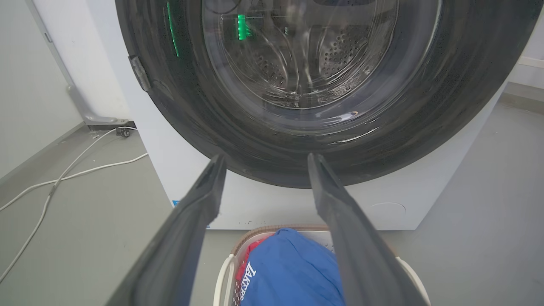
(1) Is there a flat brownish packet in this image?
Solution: No.
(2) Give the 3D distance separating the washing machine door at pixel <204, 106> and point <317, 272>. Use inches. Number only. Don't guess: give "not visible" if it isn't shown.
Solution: 13.3
